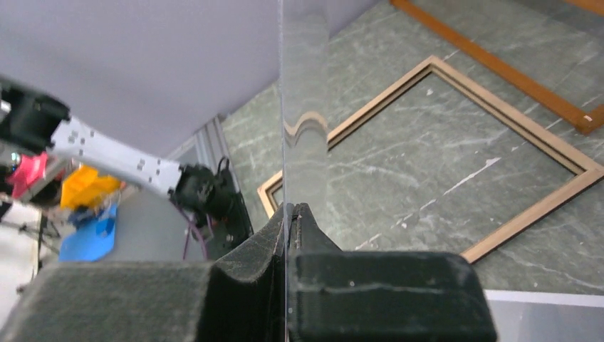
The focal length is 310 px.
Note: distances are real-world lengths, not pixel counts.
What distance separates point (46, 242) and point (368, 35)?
2765 mm

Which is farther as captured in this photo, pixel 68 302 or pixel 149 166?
pixel 149 166

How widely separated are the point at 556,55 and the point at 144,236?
93.4 cm

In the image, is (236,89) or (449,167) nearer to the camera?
(449,167)

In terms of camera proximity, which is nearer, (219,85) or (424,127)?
(424,127)

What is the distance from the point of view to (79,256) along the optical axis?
871 millimetres

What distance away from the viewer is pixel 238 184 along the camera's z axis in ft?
2.316

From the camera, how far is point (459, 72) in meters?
0.561

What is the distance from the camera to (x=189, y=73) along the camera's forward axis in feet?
2.431

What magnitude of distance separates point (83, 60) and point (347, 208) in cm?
62.2

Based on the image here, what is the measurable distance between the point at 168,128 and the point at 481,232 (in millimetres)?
760

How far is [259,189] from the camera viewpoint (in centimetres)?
64.3

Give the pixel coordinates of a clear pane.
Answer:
[304,164]

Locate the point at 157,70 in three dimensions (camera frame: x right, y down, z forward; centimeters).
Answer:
(-34.7, -22.9, 70.7)

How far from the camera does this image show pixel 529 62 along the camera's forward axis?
0.509 metres

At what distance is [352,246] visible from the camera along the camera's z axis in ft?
1.685

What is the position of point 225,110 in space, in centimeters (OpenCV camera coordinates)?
(-22.7, -16.2, 85.1)

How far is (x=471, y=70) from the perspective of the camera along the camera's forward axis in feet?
1.820
